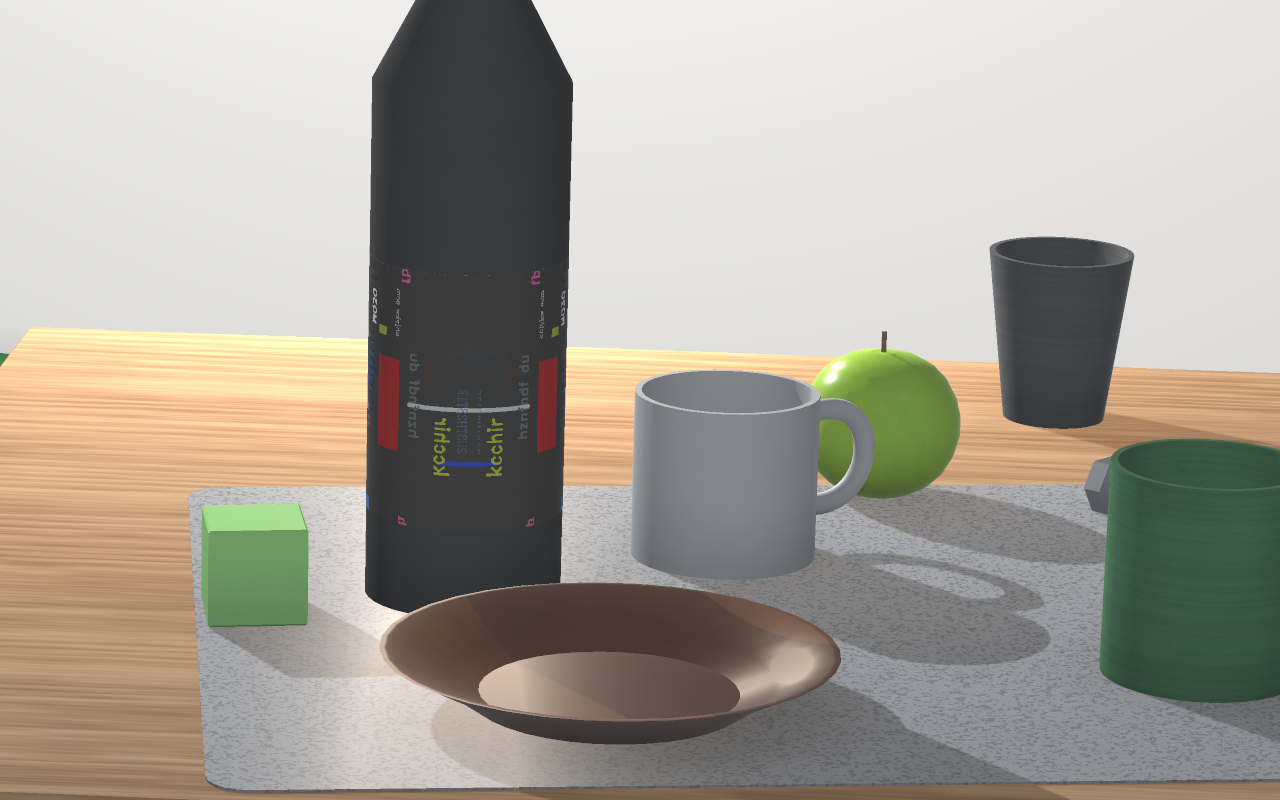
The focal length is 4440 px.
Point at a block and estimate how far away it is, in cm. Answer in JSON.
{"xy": [254, 565], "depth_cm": 192.6}
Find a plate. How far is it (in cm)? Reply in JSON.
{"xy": [610, 659], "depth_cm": 188.9}
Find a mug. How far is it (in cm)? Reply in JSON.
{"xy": [734, 472], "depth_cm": 201.1}
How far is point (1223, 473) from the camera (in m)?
1.93
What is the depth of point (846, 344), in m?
5.60
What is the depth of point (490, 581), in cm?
195.1
